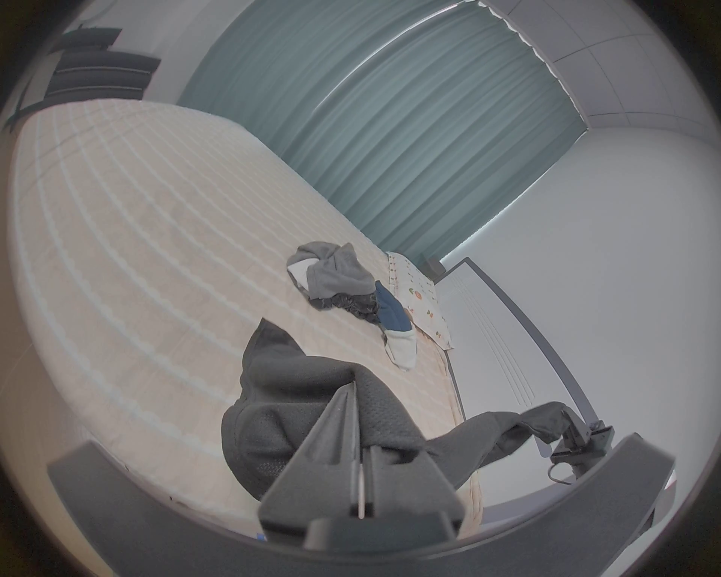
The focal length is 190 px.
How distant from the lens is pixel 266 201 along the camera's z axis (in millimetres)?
643

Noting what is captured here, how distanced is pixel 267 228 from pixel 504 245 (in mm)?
1429

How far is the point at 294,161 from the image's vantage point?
4.725 feet

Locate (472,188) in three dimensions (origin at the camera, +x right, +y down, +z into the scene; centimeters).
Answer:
(95.1, -84.8, 139.3)

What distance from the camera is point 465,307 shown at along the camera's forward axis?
3.485 feet

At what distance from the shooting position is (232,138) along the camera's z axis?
0.79 m

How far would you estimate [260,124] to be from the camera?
4.166 feet

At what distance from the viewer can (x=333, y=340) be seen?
46.8 centimetres

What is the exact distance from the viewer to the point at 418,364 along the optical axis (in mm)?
704

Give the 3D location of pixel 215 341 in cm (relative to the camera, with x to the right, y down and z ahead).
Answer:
(-22.9, 8.4, 26.0)

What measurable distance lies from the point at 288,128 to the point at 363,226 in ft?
3.57

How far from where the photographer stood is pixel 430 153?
1.31 m

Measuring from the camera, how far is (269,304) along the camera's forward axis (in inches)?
15.30

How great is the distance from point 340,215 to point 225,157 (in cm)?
76.8

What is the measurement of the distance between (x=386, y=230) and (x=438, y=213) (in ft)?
1.59

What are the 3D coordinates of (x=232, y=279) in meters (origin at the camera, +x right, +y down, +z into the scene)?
(-0.260, -0.019, 0.354)

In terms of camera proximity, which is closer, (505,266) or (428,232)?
(505,266)

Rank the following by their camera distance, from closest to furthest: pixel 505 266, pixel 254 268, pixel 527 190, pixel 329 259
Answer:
pixel 254 268 < pixel 329 259 < pixel 505 266 < pixel 527 190

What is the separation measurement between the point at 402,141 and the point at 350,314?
1.46 meters

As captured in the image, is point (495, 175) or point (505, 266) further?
point (495, 175)

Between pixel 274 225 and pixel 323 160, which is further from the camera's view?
pixel 323 160

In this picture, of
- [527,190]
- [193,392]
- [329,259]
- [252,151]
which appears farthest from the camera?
[527,190]

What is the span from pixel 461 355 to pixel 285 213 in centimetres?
101.5
